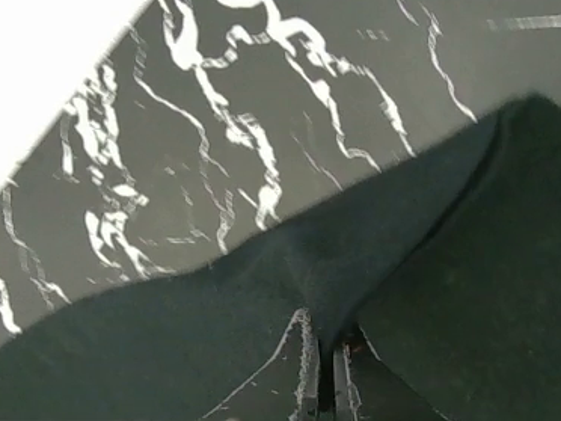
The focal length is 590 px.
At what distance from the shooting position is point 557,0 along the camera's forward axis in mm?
219

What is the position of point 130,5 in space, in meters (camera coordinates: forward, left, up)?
(0.349, 0.084, 0.115)

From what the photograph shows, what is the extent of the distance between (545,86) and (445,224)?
6.4 centimetres

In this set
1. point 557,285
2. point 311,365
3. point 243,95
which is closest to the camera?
point 311,365

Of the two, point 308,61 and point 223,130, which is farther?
point 223,130

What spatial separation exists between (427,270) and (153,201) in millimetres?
169

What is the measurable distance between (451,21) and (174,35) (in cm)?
15.8

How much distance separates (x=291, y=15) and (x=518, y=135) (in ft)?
0.415

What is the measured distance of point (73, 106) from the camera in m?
0.381

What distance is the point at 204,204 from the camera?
0.314 m

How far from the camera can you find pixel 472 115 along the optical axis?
235mm

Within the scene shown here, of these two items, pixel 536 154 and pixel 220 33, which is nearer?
pixel 536 154

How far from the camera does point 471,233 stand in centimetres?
22.5

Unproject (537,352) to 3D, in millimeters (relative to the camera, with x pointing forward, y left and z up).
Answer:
(208, -95, -52)

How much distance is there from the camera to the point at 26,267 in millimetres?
400

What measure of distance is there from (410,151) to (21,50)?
0.225 meters

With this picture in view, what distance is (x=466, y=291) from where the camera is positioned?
22.2 cm

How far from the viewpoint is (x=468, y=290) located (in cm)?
22.2

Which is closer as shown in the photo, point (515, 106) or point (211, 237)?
point (515, 106)

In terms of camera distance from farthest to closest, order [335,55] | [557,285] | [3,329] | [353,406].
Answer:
[3,329]
[335,55]
[557,285]
[353,406]

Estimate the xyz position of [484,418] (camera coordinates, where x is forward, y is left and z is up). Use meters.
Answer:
(0.215, -0.078, -0.079)

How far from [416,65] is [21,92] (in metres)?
0.238

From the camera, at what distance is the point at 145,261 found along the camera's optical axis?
33.7 centimetres
